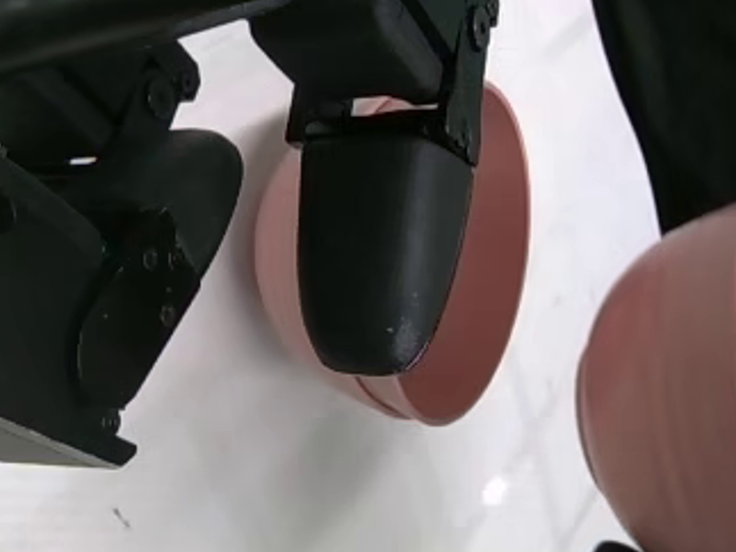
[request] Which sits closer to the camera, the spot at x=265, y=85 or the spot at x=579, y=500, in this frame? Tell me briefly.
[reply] Looks like the spot at x=265, y=85.
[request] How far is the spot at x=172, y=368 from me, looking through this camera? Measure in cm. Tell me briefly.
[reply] Roughly 30.3 centimetres from the viewpoint.
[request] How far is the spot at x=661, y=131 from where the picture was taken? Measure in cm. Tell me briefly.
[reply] It's 94.0 centimetres away.
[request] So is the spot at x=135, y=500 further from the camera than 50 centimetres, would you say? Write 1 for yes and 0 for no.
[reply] 0
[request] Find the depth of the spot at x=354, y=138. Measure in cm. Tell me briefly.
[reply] About 13.9 centimetres.
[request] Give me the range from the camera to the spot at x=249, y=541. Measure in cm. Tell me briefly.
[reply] Estimated at 33.9 centimetres.
